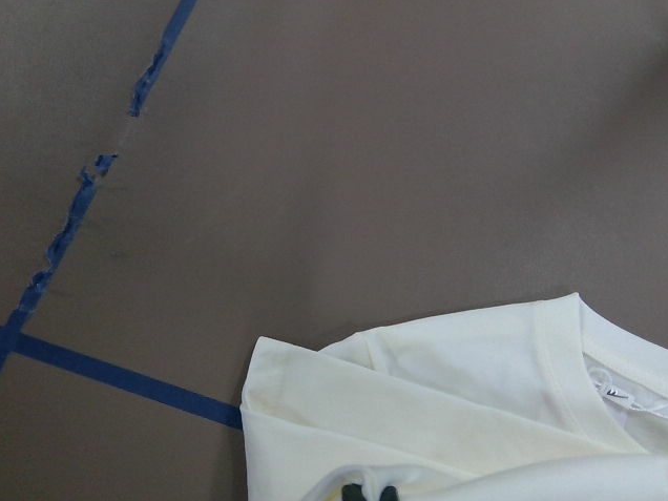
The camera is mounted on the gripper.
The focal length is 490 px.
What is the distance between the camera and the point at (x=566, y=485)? 21.0 cm
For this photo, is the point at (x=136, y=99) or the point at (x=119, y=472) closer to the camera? The point at (x=119, y=472)
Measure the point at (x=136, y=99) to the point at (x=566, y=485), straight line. 30.8 cm
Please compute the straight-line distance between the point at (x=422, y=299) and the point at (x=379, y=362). 4.4 cm
